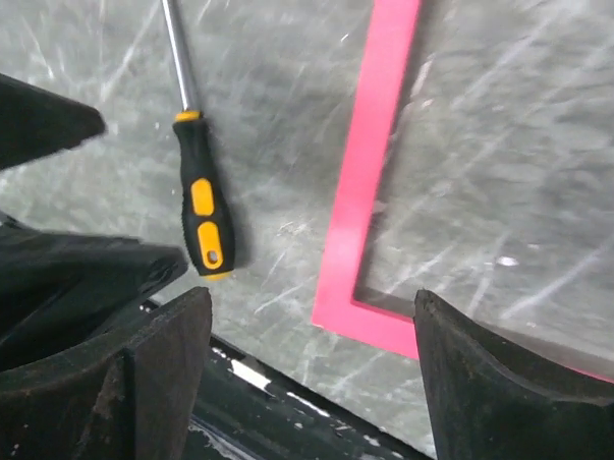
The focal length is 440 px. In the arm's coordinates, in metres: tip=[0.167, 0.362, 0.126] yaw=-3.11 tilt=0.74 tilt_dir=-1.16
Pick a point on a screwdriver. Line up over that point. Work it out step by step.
Screwdriver: at (208, 224)
Going straight down, the gripper lands at: (386, 237)
Error right in the image ≈ -0.101 m
Error up in the image ≈ 0.008 m
Image right, in the arm's axes = (cos(yaw), sin(yaw)) = (cos(-3.11), sin(-3.11)) = (-1.000, -0.032)
Image up, in the arm's axes = (-sin(yaw), cos(yaw)) = (0.032, -1.000)
Move = error right × image right + error up × image up = -0.101 × (-1.000, -0.032) + 0.008 × (0.032, -1.000) = (0.101, -0.005) m
Goal = tip + move = (0.167, 0.362) + (0.101, -0.005) = (0.268, 0.357) m
Length of the move = √(0.101² + (-0.005)²) = 0.101 m
Lined up to begin with (within 0.02 m)? 0.101 ≥ 0.02, so no
